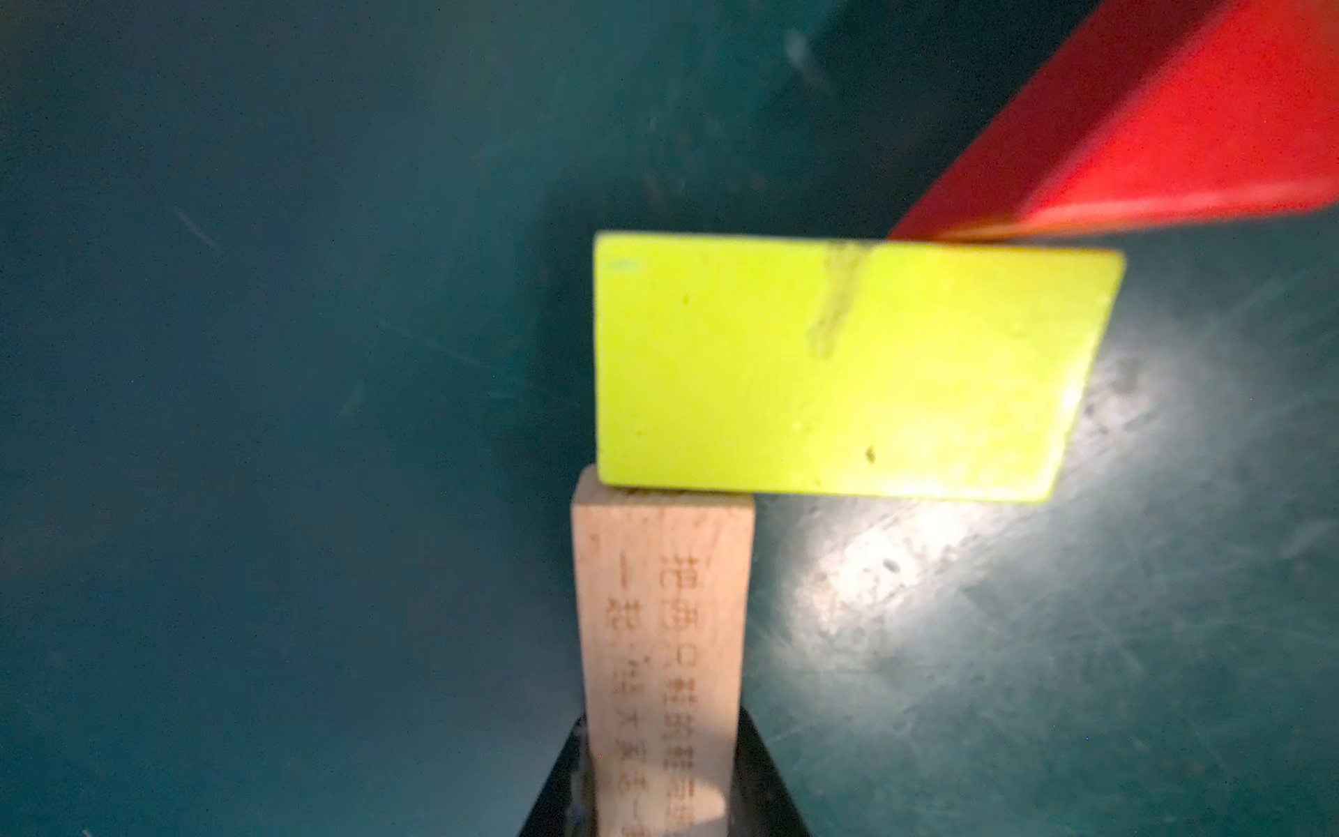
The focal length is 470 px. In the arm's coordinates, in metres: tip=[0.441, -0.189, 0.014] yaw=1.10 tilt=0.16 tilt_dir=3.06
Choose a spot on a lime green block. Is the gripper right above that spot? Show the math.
Lime green block: at (802, 367)
Going straight down, the gripper lands at: (665, 700)
Error right in the image ≈ 0.018 m
Error up in the image ≈ 0.066 m
Image right, in the arm's axes = (cos(yaw), sin(yaw)) = (cos(1.10), sin(1.10)) = (0.454, 0.891)
Image up, in the arm's axes = (-sin(yaw), cos(yaw)) = (-0.891, 0.454)
Move = error right * image right + error up * image up = 0.018 * (0.454, 0.891) + 0.066 * (-0.891, 0.454) = (-0.051, 0.046) m
New position = tip + move = (0.441, -0.189) + (-0.051, 0.046) = (0.390, -0.143) m
Length of the move = sqrt((-0.051)^2 + 0.046^2) = 0.069 m
Lined up (within 0.02 m)? 0.069 >= 0.02, so no
